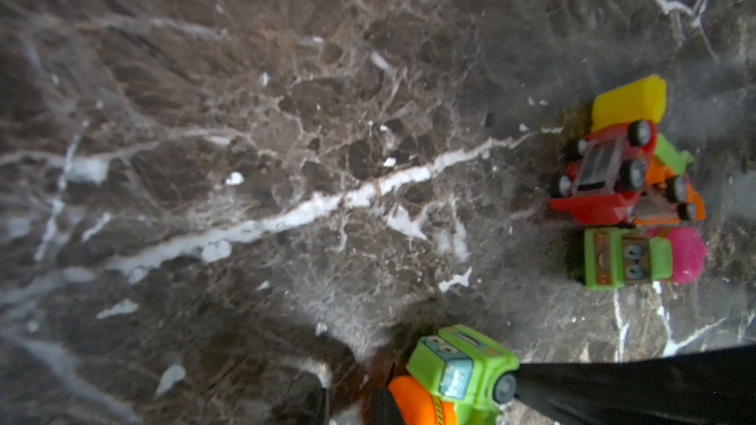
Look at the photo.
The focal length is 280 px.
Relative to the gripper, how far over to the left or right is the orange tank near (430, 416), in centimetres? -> Right by 2.5 cm.
